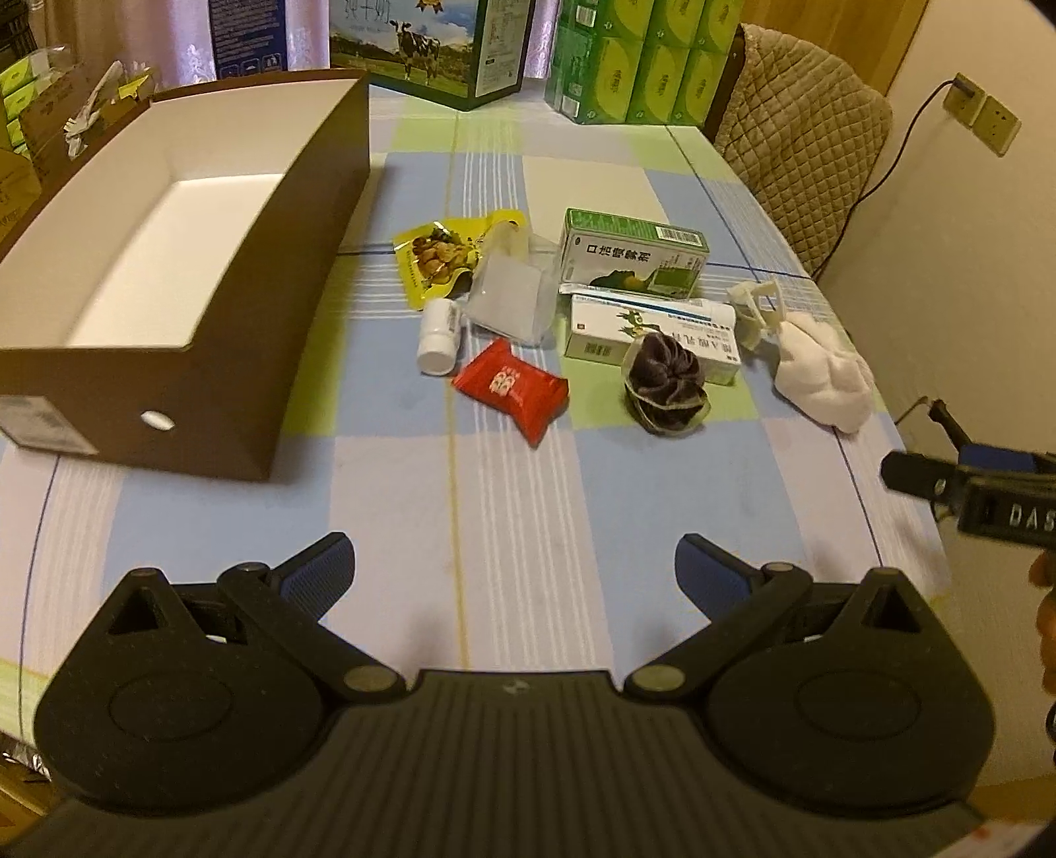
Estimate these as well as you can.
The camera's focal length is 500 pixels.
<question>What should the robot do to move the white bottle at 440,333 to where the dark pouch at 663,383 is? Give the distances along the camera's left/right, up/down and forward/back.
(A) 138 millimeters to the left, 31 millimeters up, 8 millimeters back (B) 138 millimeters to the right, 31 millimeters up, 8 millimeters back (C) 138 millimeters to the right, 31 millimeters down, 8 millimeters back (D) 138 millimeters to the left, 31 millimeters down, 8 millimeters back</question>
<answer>(C) 138 millimeters to the right, 31 millimeters down, 8 millimeters back</answer>
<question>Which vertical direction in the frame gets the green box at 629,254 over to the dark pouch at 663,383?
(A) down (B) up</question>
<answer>(A) down</answer>
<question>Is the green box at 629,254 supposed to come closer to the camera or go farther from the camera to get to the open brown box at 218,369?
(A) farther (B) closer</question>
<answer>(B) closer</answer>
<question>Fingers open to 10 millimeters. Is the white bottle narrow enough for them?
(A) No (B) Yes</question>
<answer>(A) No</answer>
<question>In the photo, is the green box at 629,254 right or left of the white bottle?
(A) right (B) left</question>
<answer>(A) right</answer>
